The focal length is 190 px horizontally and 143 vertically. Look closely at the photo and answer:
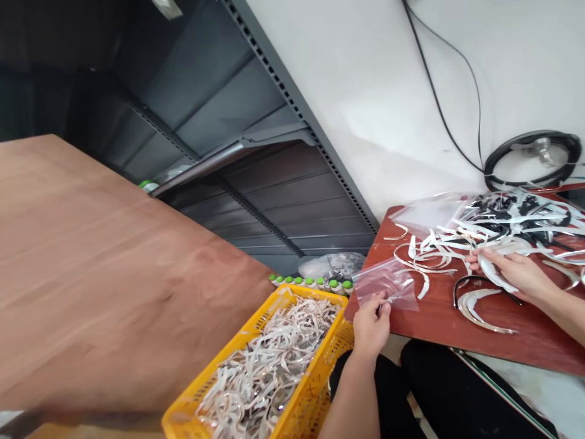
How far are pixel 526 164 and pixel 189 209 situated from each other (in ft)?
7.620

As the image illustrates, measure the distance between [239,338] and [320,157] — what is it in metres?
1.024

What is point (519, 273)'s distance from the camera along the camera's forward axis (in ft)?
0.731

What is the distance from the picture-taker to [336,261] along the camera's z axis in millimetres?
1119

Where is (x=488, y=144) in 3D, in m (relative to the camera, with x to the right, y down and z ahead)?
(0.532, -0.278, 0.412)

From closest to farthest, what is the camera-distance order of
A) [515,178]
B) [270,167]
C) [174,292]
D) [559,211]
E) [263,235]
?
1. [559,211]
2. [515,178]
3. [270,167]
4. [174,292]
5. [263,235]

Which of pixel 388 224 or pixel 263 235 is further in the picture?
pixel 263 235

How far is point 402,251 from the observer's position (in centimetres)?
48.8

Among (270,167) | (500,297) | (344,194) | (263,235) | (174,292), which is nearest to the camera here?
(500,297)

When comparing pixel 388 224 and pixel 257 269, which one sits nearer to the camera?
pixel 388 224

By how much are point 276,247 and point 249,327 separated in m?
0.679

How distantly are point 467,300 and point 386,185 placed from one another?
0.575m

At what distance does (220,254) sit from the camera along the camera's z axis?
1116 mm

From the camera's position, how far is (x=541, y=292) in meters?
0.198

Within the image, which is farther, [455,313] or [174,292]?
[174,292]

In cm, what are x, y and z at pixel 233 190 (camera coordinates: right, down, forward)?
(-31.9, -21.6, 122.9)

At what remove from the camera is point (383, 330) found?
12.63 inches

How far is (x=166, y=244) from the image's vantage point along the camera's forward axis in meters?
1.002

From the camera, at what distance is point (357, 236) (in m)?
1.038

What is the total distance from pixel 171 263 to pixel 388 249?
3.057 feet

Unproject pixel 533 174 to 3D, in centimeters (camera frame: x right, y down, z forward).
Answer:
(69.5, -17.8, 40.3)

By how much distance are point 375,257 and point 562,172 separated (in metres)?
0.619

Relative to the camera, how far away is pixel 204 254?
108.0 centimetres
